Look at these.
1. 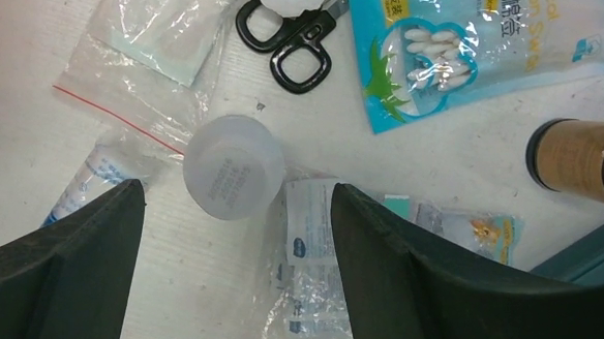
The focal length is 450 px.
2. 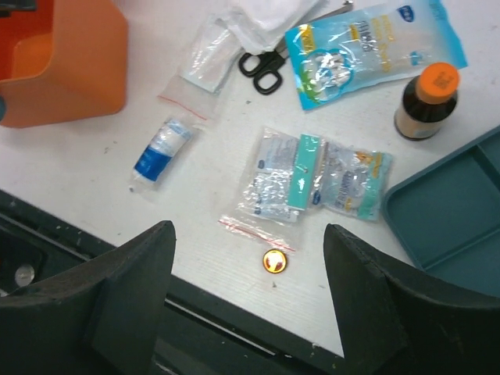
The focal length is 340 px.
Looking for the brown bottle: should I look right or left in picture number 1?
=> Right
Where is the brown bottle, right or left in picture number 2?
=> Right
